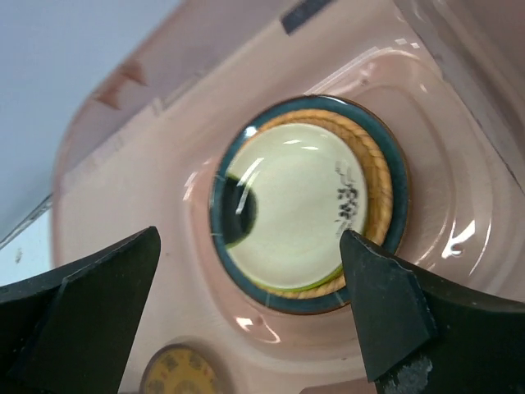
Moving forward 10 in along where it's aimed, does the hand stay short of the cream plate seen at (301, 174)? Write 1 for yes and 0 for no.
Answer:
0
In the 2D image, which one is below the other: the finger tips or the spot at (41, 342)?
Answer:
the spot at (41, 342)
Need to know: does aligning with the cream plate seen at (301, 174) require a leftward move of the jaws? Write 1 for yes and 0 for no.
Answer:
0
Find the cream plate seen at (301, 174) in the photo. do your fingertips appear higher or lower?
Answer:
lower
